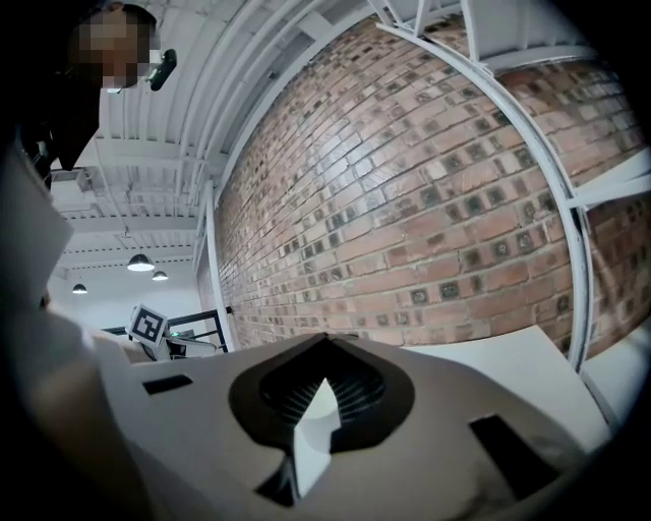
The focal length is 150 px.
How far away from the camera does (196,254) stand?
3441 mm

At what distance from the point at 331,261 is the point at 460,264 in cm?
41.0

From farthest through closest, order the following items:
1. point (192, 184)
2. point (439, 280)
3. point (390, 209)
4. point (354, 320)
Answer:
point (192, 184) → point (354, 320) → point (390, 209) → point (439, 280)

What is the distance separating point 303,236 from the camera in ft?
2.192

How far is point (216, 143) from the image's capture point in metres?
1.487

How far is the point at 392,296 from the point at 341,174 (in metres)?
0.452

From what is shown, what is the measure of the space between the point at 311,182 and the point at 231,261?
1.269m

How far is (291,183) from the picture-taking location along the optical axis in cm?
70.7

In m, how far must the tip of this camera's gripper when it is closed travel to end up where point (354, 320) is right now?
0.459

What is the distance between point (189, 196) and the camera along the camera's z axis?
1761mm

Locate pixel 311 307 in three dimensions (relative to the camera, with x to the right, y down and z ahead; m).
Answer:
(-0.067, 0.218, 0.661)

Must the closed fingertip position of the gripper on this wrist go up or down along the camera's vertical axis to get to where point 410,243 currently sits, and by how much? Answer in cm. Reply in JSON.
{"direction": "up", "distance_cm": 9.4}

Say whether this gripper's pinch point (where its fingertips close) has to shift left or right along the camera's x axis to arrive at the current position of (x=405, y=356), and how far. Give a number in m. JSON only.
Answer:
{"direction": "right", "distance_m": 0.048}

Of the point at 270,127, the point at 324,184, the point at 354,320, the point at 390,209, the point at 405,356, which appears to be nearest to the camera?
the point at 405,356

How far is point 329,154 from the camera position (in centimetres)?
54.5

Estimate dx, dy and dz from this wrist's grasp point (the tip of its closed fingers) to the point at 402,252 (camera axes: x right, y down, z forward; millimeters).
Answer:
(218, -70, 299)

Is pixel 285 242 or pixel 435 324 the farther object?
pixel 285 242

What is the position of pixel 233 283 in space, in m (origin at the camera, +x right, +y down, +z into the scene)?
(-0.962, 0.253, 1.430)

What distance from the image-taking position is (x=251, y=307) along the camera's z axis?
1136mm

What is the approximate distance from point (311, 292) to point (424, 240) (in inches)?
18.76

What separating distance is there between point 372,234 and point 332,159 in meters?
0.346

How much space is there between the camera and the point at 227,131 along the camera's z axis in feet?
4.593

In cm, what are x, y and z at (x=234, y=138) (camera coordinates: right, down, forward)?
(-122.9, -159.6, 155.0)

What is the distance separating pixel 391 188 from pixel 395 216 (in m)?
0.084

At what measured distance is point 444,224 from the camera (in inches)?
12.91

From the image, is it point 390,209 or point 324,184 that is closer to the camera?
point 390,209

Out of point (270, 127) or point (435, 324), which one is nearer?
point (435, 324)
